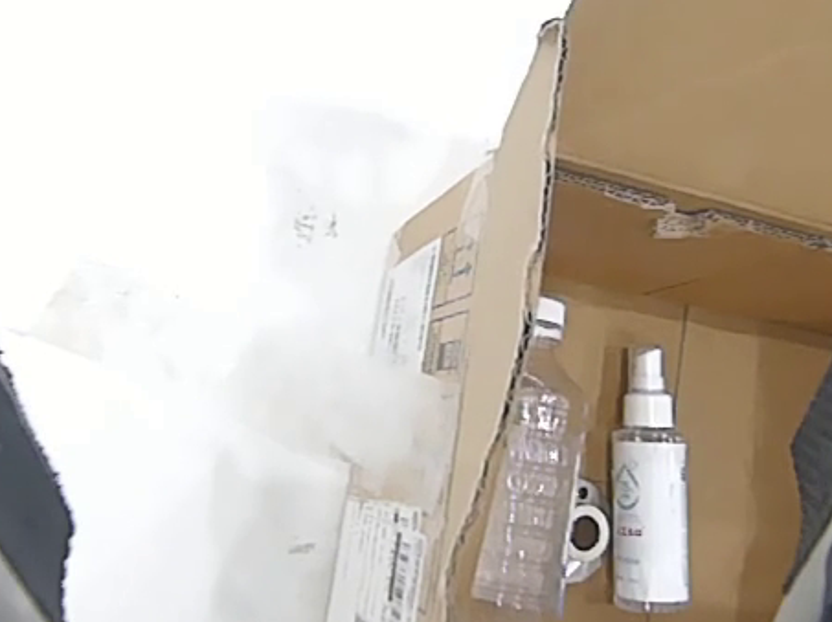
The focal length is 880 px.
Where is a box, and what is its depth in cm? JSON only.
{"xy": [781, 109], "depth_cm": 33.1}
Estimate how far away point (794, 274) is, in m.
0.422
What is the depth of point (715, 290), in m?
0.468
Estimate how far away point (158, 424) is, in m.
0.434
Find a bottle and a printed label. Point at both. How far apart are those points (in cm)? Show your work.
Bottle: pixel (651, 452), depth ≈ 46.5 cm
Printed label: pixel (381, 545), depth ≈ 36.9 cm
Offset in the image plane ≈ 14.1 cm
Depth offset = 46.5 − 36.9 = 9.6 cm
Straight-line distance = √(offset in the image plane² + depth offset²) = √(14.1² + 9.6²) = 17.1 cm
